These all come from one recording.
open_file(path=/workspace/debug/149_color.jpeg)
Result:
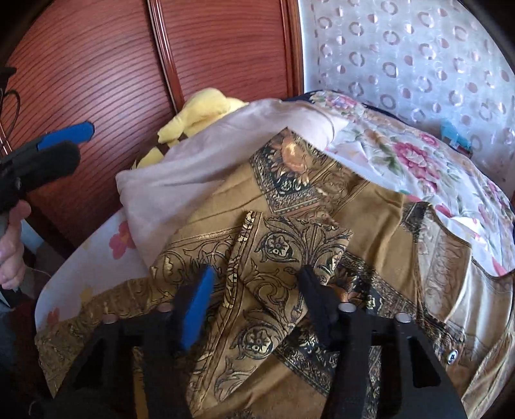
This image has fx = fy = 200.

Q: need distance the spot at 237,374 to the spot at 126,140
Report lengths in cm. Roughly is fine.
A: 77
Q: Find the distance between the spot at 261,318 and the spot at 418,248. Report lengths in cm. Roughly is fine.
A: 14
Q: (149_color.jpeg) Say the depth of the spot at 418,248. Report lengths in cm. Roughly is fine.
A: 13
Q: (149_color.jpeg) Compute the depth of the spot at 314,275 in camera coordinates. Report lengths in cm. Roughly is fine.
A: 10
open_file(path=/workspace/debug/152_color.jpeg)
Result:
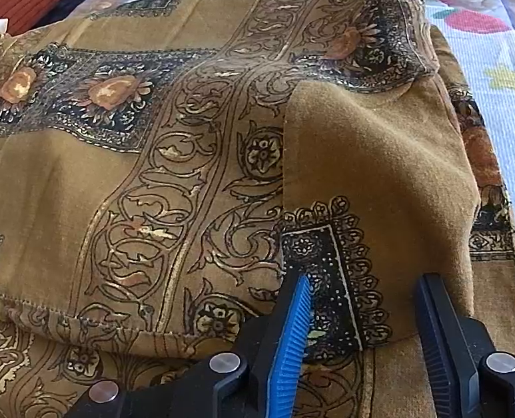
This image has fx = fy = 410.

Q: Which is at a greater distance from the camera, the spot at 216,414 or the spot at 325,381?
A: spot at 325,381
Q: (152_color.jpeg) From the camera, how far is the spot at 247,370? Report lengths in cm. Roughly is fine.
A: 8
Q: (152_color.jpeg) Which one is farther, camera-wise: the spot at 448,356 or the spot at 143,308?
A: spot at 143,308
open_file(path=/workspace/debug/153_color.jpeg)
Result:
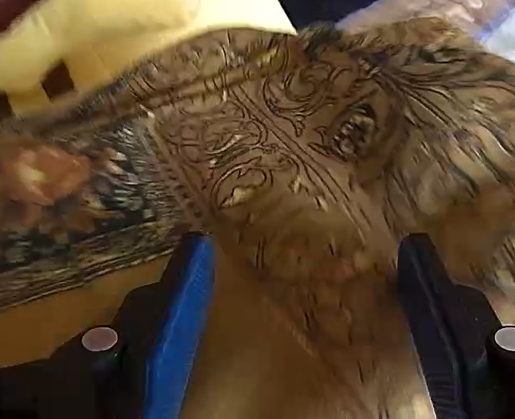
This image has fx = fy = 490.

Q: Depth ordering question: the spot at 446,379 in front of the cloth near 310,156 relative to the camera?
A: yep
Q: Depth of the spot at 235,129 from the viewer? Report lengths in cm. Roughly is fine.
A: 16
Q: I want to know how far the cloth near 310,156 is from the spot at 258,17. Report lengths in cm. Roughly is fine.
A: 28
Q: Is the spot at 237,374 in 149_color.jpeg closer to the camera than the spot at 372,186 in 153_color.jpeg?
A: yep
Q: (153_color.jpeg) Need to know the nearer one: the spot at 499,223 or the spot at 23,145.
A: spot at 499,223
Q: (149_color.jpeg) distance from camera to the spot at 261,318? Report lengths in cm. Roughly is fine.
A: 11
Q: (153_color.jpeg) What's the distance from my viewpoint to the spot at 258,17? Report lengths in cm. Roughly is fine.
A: 39
